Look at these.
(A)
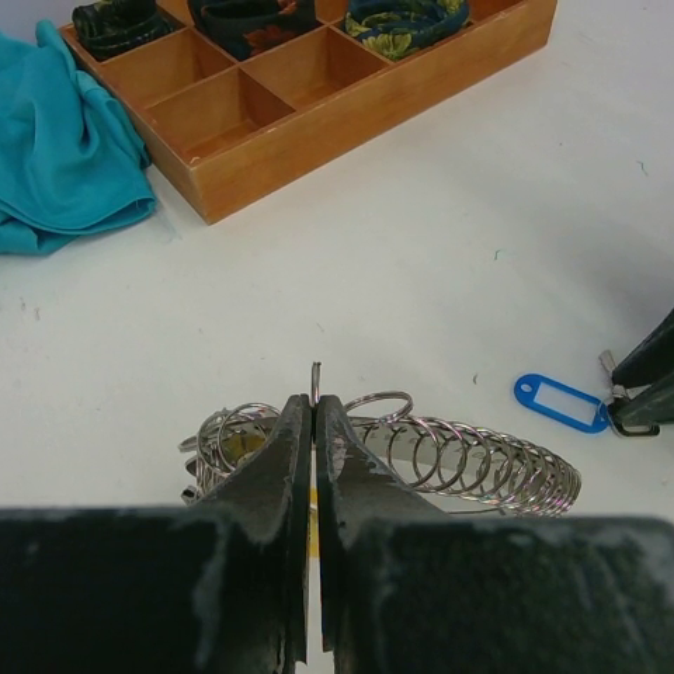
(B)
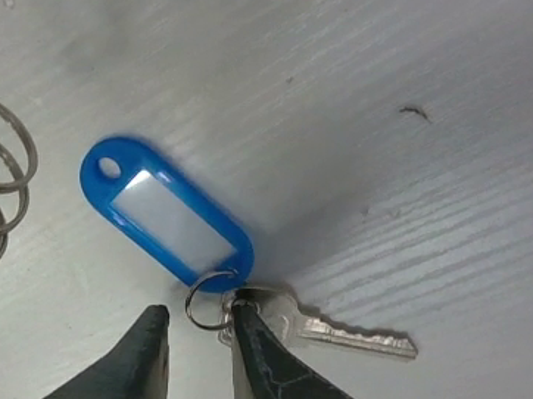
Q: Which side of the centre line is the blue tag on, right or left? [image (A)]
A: Right.
